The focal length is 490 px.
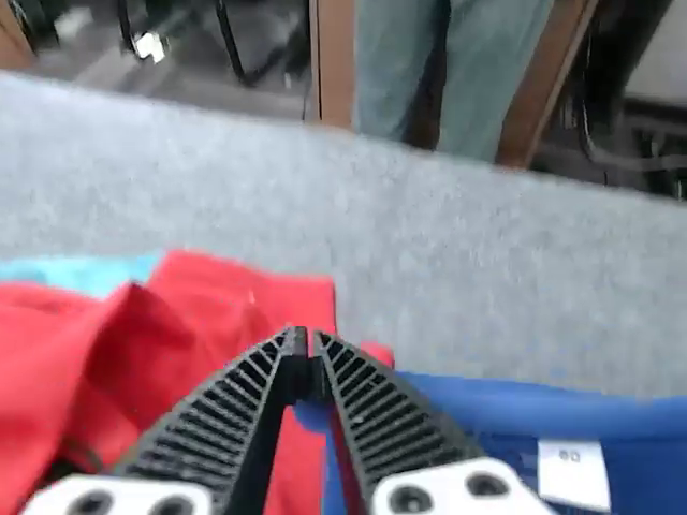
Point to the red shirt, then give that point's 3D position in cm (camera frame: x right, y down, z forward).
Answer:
[162, 343], at (-7.6, 4.1, 22.1)

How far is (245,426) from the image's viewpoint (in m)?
0.091

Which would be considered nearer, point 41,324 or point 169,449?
point 169,449

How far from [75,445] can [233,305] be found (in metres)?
0.106

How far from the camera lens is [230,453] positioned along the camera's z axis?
8.6 centimetres

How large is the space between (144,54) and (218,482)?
1.951m

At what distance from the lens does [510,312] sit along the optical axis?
11.67 inches

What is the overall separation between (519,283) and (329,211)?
0.133 metres

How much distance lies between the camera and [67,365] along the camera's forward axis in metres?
0.168

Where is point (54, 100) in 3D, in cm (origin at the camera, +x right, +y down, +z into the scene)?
(-23.5, -13.0, 41.5)

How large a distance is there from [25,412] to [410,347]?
0.189m

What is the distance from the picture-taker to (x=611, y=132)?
4.824 ft

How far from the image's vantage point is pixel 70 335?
0.586ft

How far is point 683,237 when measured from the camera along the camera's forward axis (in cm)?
33.1

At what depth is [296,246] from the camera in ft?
1.060

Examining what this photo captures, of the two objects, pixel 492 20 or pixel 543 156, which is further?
pixel 543 156

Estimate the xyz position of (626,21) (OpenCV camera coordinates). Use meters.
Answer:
(0.803, -0.631, 1.328)
